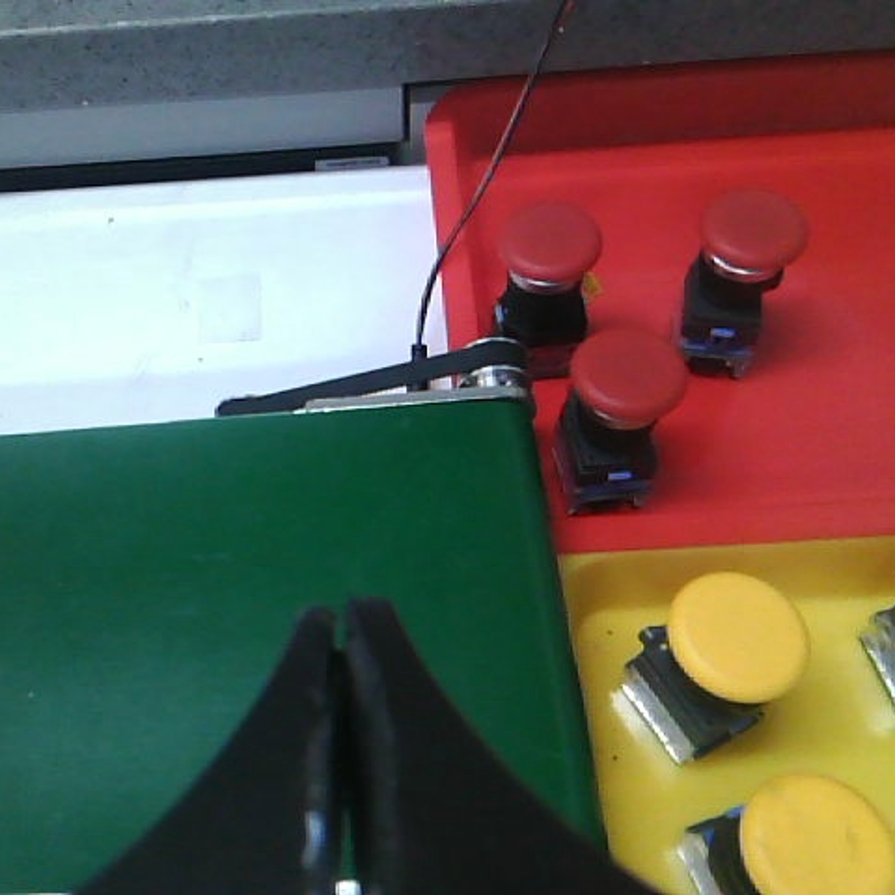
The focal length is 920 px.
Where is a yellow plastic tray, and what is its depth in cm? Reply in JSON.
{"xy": [836, 728], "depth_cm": 31.5}
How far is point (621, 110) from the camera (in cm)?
45.2
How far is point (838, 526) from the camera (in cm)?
32.1
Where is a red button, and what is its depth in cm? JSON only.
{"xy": [629, 373], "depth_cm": 30.6}
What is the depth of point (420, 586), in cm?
28.2
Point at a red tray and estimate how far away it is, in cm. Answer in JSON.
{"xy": [815, 446], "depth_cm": 37.1}
